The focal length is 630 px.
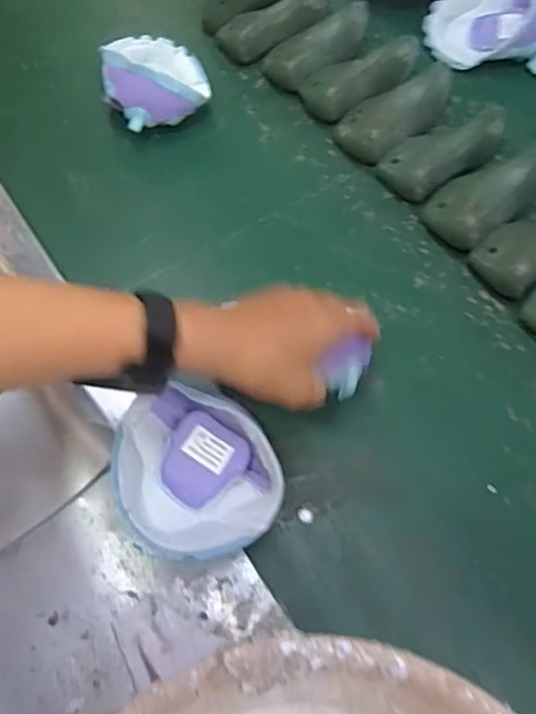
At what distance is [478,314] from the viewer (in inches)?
24.76

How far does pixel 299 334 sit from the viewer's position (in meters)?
0.45

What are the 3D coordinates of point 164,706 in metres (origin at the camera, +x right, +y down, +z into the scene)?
(-0.055, 0.181, 0.341)

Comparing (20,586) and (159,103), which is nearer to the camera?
(20,586)

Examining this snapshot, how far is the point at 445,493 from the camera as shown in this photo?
0.55 metres

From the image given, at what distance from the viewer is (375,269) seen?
25.37 inches

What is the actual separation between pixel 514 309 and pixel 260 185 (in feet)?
0.94

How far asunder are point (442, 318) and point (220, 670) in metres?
0.40

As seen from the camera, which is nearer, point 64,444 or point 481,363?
point 64,444

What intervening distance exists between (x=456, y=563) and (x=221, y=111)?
0.54 metres

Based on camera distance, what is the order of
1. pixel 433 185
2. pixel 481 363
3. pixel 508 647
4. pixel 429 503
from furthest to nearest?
pixel 433 185 > pixel 481 363 > pixel 429 503 > pixel 508 647

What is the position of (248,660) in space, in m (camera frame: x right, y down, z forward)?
(-0.012, 0.157, 0.344)

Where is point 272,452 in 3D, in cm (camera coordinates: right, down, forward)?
(0.2, 7.2, 49.6)

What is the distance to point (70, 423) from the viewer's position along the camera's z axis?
49.5cm

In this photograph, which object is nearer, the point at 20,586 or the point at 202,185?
the point at 20,586

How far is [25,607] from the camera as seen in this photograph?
45.7cm

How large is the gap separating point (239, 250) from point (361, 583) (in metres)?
0.33

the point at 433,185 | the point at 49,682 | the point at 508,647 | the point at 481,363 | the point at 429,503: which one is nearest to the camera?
the point at 49,682

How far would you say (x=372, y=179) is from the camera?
705 mm

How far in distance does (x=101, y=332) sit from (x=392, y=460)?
30.1cm

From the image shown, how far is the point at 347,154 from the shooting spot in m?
0.71

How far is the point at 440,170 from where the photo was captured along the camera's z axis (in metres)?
0.67

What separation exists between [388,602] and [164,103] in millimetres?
539
